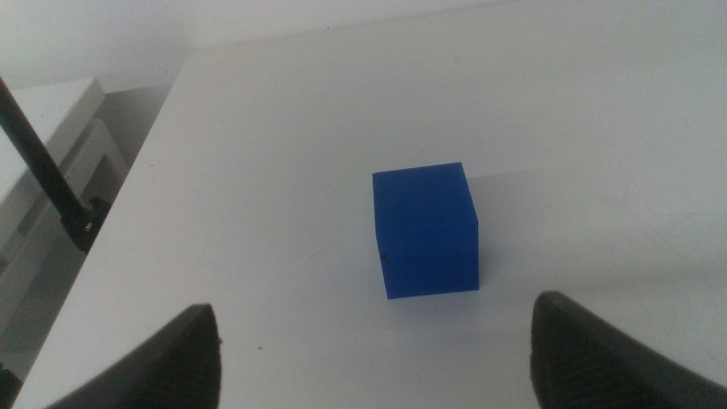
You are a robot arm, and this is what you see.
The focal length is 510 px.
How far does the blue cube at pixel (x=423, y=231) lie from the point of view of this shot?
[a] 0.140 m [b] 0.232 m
b
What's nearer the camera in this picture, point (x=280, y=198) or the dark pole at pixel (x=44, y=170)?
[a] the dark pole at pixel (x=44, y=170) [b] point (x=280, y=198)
b
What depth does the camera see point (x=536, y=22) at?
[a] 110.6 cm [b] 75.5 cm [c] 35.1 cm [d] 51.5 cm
d
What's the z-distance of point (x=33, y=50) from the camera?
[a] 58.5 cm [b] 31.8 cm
a
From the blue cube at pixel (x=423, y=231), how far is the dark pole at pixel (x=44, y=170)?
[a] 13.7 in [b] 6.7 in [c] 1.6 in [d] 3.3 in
a
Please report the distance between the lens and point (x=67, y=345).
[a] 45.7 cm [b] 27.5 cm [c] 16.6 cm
b
